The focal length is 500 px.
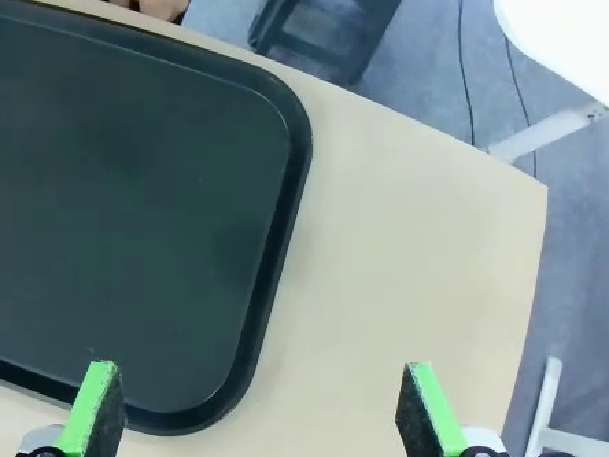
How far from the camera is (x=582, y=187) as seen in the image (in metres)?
1.55

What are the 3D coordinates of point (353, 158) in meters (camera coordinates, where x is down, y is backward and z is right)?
(-0.054, -0.380, 0.038)

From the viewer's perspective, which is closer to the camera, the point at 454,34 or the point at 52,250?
the point at 52,250

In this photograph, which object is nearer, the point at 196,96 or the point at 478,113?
the point at 196,96

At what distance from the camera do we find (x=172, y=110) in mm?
342

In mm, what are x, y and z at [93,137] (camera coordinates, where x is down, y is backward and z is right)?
(-64, -324, -148)

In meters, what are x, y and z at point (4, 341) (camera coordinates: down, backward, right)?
(0.077, -0.285, -0.201)

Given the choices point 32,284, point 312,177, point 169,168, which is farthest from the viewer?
point 312,177

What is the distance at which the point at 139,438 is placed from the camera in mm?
305

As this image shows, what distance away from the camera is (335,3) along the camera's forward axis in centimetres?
125.9

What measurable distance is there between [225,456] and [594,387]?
1596 millimetres

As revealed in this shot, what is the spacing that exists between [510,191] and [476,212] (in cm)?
4.7

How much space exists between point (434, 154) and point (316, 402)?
0.22 meters

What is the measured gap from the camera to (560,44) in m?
0.48

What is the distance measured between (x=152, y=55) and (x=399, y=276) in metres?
0.25

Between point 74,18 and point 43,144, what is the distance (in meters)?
0.10

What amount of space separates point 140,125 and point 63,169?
63mm

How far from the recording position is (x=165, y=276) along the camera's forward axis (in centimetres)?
32.4

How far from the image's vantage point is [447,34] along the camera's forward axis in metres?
1.48

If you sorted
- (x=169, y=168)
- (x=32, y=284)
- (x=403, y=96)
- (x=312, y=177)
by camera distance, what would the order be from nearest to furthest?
1. (x=32, y=284)
2. (x=169, y=168)
3. (x=312, y=177)
4. (x=403, y=96)

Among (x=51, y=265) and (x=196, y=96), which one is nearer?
(x=51, y=265)

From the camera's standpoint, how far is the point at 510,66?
60.67 inches

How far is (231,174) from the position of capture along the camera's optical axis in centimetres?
34.7
